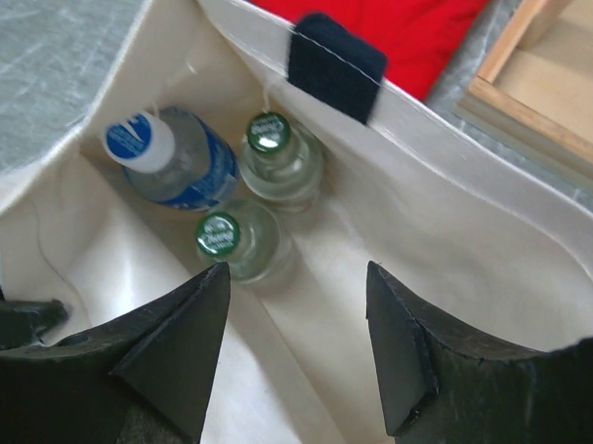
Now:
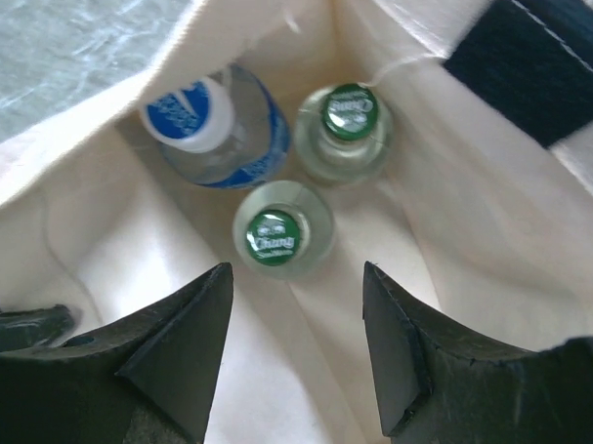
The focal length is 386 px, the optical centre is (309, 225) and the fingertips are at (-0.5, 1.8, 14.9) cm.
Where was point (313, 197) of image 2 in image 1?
[259, 209]
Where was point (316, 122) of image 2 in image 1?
[248, 147]
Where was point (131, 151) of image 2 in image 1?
[103, 179]
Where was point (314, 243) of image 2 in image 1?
[260, 244]
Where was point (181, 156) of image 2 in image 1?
[140, 179]
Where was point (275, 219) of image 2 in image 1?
[217, 219]
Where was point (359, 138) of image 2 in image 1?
[279, 152]
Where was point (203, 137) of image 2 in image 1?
[150, 156]
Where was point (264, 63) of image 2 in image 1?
[205, 108]
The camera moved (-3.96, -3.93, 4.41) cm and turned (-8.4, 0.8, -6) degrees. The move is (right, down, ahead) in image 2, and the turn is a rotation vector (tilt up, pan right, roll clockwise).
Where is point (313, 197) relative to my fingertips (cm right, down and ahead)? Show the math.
In image 1: (259, 209)
Lens distortion: small
With the camera's turn undone = (259, 209) rotated by (8.4, -0.8, 6) degrees = (258, 146)
Parallax in x = 258 − 313 = -55 px
Pixels from centre = 258 − 309 = -51 px
Depth = (focal length × move right − pixels from centre × move ahead) / parallax = (386 × (-3.96) − (-51) × 4.41) / (-55) = (-1528.56 − (-224.91)) / (-55) = -1303.65 / (-55) = 23.7 cm
Right of the camera = (x − centre x) × depth / focal length = (313 − 309) × 23.7 / 386 = 0.2 cm
Down from the camera = (y − centre y) × depth / focal length = (197 − 225) × 23.7 / 386 = -1.7 cm
From the fingertips = (right, down, depth) − fingertips = (0.2, -1.7, 23.7) − (-0.5, 1.8, 14.9) = (0.7, -3.5, 8.8) cm
Would closing now pinch that exact spot? no
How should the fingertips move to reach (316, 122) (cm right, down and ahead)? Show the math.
In image 1: (248, 147)
Lens distortion: small
With the camera's turn undone = (248, 147) rotated by (8.4, -0.8, 6) degrees = (252, 79)
Parallax in x = 252 − 316 = -64 px
Pixels from centre = 252 − 309 = -57 px
Depth = (focal length × move right − pixels from centre × move ahead) / parallax = (386 × (-3.96) − (-57) × 4.41) / (-64) = (-1528.56 − (-251.37)) / (-64) = -1277.19 / (-64) = 20.0 cm
Right of the camera = (x − centre x) × depth / focal length = (316 − 309) × 20.0 / 386 = 0.4 cm
Down from the camera = (y − centre y) × depth / focal length = (122 − 225) × 20.0 / 386 = -5.3 cm
From the fingertips = (right, down, depth) − fingertips = (0.4, -5.3, 20.0) − (-0.5, 1.8, 14.9) = (0.9, -7.1, 5.1) cm
Would closing now pinch that exact spot? no
